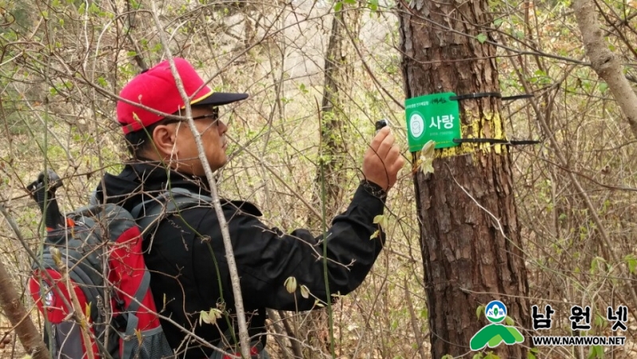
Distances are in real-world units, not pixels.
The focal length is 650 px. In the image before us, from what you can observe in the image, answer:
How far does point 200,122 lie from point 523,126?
3.69 meters

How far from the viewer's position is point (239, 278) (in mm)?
1983

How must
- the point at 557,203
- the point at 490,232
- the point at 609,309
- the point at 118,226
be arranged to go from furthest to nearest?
the point at 557,203 → the point at 609,309 → the point at 490,232 → the point at 118,226

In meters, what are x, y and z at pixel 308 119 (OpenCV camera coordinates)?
(-0.09, -0.56, 6.01)

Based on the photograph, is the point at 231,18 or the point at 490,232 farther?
the point at 231,18

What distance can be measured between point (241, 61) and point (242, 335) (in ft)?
14.5

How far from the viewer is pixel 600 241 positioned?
12.7 ft

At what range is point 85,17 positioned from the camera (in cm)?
359

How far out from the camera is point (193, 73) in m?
2.46

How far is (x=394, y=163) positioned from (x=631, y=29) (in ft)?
4.71

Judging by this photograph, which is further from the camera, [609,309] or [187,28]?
[187,28]

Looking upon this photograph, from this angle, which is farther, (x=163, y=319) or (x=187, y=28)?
(x=187, y=28)

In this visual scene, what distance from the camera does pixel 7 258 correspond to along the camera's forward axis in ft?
14.7

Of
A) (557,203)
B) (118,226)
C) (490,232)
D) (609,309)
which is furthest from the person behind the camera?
(557,203)

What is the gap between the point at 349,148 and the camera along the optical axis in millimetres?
5406

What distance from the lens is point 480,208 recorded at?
2.65 meters

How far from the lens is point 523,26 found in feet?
14.2

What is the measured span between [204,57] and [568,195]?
138 inches

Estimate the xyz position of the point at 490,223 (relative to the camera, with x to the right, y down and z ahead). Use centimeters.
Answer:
(70, 18, 265)

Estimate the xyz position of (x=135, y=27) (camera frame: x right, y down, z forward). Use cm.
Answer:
(-128, -106, 456)

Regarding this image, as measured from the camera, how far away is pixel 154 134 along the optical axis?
7.70 ft

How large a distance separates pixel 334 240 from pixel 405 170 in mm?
2571

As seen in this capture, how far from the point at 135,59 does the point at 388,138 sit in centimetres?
251
